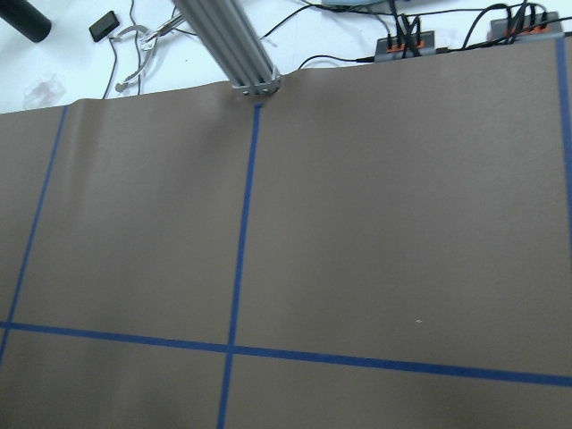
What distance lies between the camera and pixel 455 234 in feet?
1.61

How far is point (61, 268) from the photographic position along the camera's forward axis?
2.240 ft

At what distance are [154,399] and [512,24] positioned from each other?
2.398 feet

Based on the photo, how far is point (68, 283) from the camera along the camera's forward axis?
26.33 inches

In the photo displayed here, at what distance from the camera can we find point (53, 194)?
2.421 feet

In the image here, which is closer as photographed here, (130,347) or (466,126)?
(466,126)

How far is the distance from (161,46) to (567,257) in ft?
2.76

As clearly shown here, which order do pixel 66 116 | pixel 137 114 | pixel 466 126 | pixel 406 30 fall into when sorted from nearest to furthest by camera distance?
pixel 466 126
pixel 406 30
pixel 137 114
pixel 66 116

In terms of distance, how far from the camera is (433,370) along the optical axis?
45.8 cm

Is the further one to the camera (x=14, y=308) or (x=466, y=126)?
(x=14, y=308)

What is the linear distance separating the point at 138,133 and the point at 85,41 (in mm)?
457

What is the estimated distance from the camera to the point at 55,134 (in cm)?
78.0

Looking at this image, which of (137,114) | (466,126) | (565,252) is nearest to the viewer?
(565,252)

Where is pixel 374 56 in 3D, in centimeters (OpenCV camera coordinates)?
(14.8, -26.1, 68.7)

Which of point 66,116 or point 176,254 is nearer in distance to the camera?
point 176,254

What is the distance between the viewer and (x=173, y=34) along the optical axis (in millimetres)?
895

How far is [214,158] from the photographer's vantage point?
25.17 inches

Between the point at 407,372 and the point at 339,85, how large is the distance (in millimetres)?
394

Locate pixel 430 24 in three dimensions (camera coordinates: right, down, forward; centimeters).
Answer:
(23.8, -31.1, 67.9)

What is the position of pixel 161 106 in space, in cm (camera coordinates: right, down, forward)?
(-21.4, -18.2, 70.7)

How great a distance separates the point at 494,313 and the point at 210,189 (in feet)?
1.35

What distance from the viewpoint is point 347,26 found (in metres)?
0.74

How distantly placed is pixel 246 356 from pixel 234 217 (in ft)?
0.63
